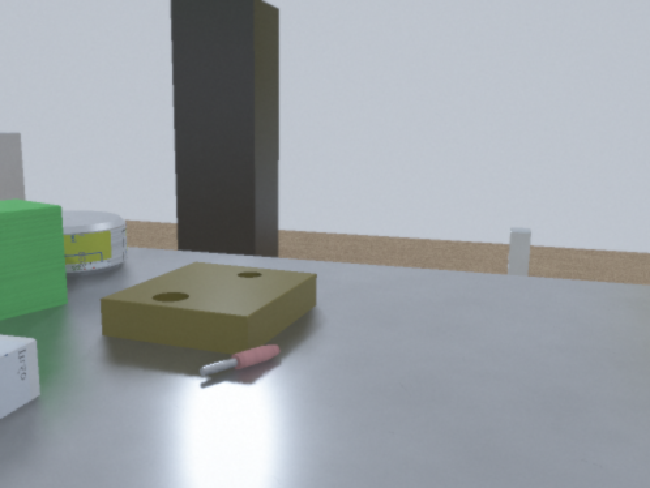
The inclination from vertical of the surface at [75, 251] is 0°.
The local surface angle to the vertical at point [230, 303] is 90°.
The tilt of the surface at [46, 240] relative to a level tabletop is 90°.
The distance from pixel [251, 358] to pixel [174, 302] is 2.3 inches.
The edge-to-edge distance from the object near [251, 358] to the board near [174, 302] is 0.2 inches.
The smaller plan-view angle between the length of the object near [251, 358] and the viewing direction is 46°.
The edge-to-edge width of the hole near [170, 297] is 0.7 inches.
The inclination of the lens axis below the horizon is 11°.
